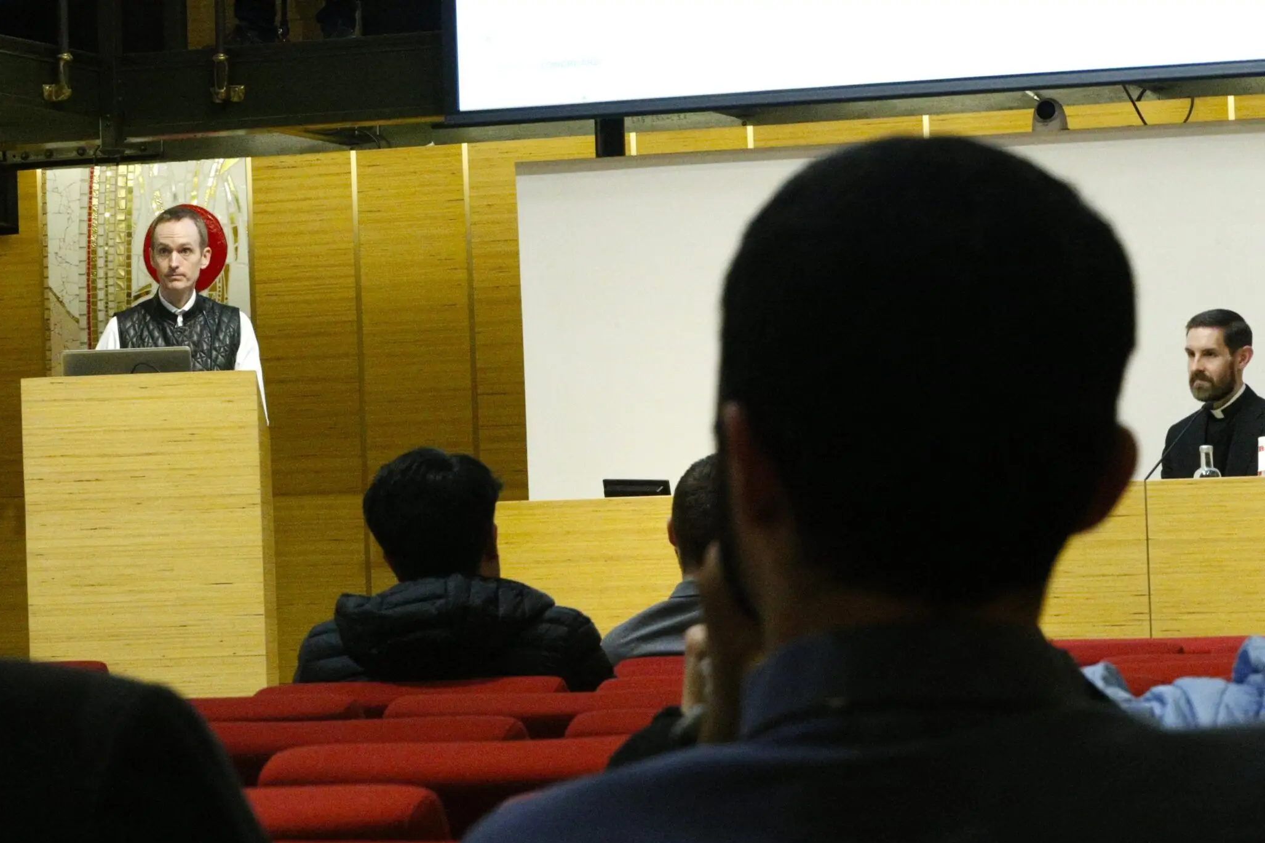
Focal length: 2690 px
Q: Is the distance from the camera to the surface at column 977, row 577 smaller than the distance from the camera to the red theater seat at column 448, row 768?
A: Yes.
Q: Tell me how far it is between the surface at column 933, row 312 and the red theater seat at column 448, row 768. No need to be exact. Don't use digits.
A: One hundred one centimetres.
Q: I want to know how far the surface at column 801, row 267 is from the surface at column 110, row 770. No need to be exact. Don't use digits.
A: One hundred five centimetres.
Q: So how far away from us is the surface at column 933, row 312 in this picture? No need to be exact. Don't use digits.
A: Three hundred twenty-five centimetres.
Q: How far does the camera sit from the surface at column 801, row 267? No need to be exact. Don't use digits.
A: Three hundred twenty-seven centimetres.
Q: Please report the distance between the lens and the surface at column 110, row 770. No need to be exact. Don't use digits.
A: Three hundred thirty-four centimetres.
